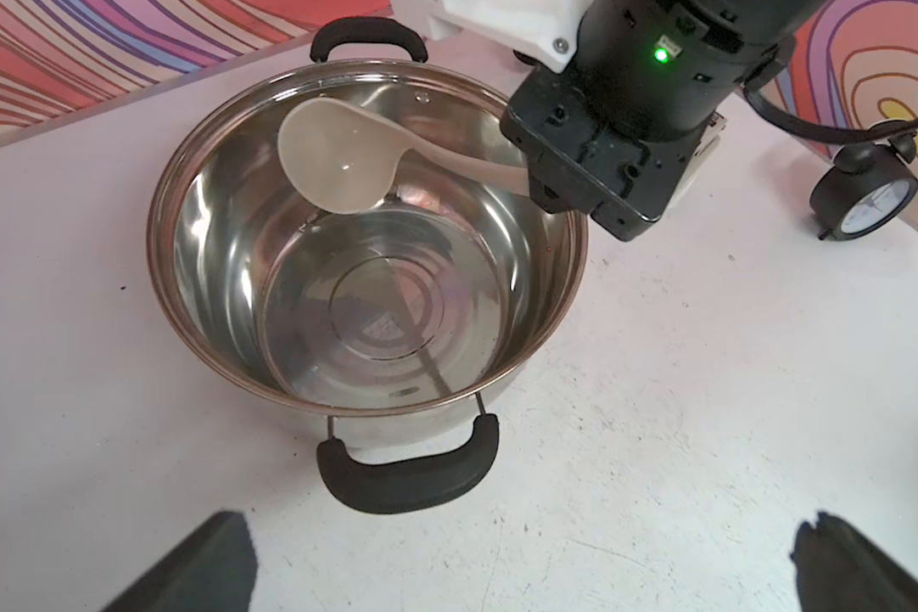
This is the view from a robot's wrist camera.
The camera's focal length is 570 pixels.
[request] Left or right of the gripper: the pot at pixel (202, 254)?
[reply] Left.
[request] Tell me the along-axis distance from the gripper's tips to the pot at pixel (202, 254).
[reply] About 0.231 meters.
[request] From the tips of the fingers, how far is it to the spoon at pixel (326, 162)?
[reply] About 0.380 meters.
